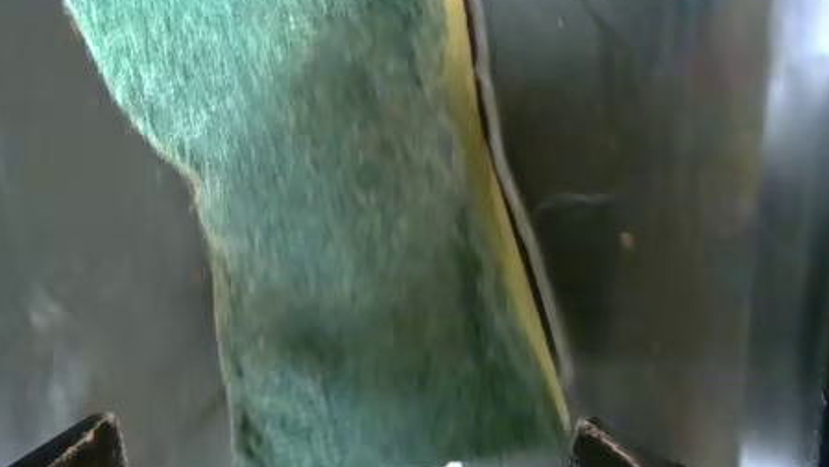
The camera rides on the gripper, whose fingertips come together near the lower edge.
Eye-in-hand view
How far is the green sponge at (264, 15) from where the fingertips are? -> I estimate 2.6 inches.
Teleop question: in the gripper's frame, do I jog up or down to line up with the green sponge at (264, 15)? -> Move up.
